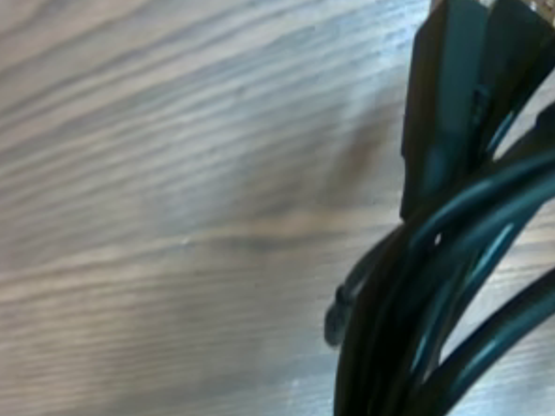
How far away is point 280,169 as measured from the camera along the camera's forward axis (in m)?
0.291

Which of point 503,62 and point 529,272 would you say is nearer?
point 503,62

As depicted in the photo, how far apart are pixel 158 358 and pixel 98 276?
49 millimetres

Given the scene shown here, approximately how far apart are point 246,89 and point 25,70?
0.323ft

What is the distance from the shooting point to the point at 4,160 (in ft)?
0.993

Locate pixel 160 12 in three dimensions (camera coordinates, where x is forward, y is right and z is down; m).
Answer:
(0.288, -0.050, -0.087)

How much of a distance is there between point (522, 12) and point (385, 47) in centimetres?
18.7

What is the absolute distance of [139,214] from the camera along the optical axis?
0.983 feet

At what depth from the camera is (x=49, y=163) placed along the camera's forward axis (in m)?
0.301

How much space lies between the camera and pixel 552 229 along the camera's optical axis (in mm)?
281

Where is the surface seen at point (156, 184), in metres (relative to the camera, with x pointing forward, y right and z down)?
(0.297, -0.055, -0.010)

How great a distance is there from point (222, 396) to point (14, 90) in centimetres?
17.1

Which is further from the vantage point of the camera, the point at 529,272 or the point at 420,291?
the point at 529,272

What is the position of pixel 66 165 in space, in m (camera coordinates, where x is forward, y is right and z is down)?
(0.300, -0.095, -0.019)

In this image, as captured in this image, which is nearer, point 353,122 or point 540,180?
point 540,180

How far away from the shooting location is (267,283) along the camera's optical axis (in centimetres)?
29.7

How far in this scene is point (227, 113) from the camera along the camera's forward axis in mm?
290

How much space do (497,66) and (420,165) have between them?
0.021 meters

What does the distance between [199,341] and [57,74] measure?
139 millimetres

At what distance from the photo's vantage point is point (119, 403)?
1.021 ft

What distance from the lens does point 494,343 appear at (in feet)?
0.274
